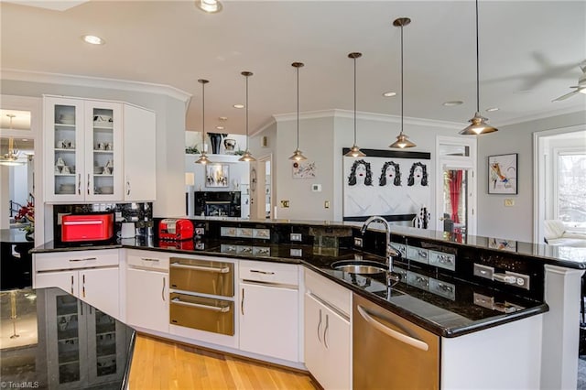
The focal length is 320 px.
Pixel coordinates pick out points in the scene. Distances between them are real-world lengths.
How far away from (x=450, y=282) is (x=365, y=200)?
3361 mm

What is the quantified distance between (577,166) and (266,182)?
6.45 metres

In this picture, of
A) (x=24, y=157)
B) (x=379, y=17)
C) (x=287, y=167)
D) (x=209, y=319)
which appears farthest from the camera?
(x=287, y=167)

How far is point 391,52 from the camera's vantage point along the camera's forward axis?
287 cm

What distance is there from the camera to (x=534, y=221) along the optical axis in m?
5.34

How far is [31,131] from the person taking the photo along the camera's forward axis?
3236 millimetres

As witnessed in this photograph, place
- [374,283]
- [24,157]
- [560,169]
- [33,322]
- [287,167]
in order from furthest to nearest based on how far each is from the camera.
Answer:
[560,169] > [287,167] > [24,157] > [374,283] > [33,322]

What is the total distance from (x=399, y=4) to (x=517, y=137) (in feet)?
15.6

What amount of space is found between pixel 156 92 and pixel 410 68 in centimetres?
282

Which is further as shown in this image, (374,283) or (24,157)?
(24,157)

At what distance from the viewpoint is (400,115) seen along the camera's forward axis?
5285 millimetres

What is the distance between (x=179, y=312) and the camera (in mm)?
2857

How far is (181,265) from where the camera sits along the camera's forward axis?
283cm

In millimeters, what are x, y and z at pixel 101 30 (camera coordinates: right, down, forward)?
(-1471, -1260, 2477)

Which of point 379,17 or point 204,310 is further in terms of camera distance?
point 204,310

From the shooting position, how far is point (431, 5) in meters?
2.15

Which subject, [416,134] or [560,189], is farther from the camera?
[560,189]

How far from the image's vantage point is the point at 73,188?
325 cm

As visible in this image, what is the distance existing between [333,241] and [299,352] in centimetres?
98

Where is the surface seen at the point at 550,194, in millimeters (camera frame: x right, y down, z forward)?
(5555, -10, 6961)

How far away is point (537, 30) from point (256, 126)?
4372 millimetres

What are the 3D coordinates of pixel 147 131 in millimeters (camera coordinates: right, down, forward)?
(-1618, -709, 3600)

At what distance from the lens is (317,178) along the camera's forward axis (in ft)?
16.5
